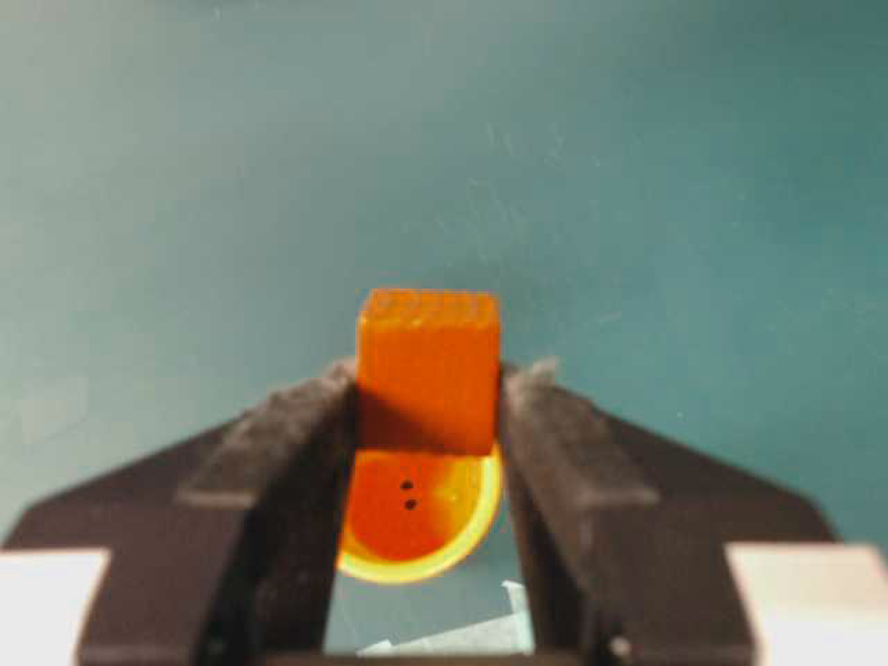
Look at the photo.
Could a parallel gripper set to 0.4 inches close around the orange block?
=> No
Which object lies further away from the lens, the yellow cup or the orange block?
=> The yellow cup
